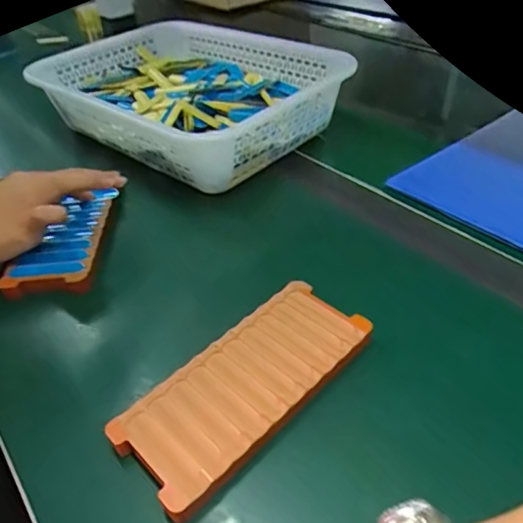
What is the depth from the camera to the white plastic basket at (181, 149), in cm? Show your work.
Edges: (22, 71), (324, 129)
Actual size across the line of sight ≈ 39.8 cm
Size in the image = √((324 − 22)² + (129 − 71)²) = 308 px
Focal length ≈ 480 px
Distance from the camera = focal length × actual size ÷ size in the image = 480 × 39.8 ÷ 308 = 62.0 cm
